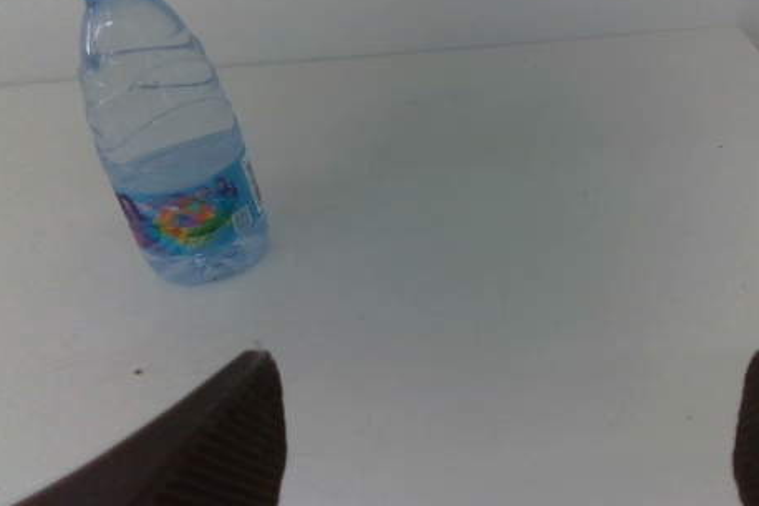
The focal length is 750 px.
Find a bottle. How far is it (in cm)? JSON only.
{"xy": [163, 123], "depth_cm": 33.5}
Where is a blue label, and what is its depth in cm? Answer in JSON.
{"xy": [189, 221], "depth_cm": 35.8}
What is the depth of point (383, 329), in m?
0.348
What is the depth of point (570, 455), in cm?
28.3
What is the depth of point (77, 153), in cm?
51.7
